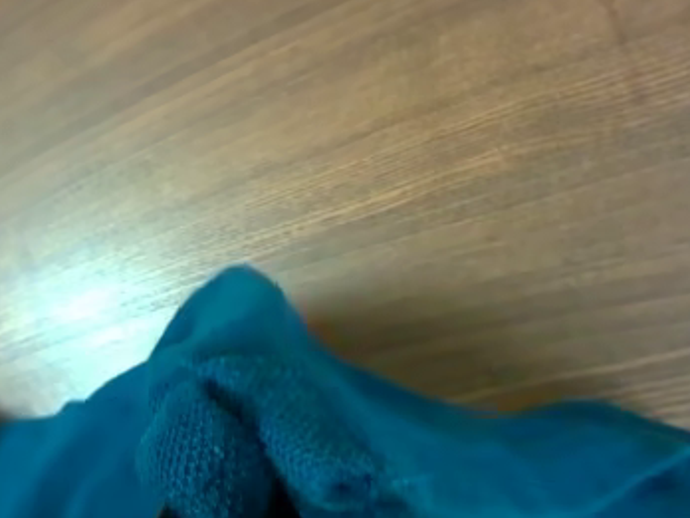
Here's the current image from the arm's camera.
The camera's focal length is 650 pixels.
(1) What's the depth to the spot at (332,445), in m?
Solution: Its depth is about 0.111 meters.
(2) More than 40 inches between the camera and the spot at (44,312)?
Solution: no
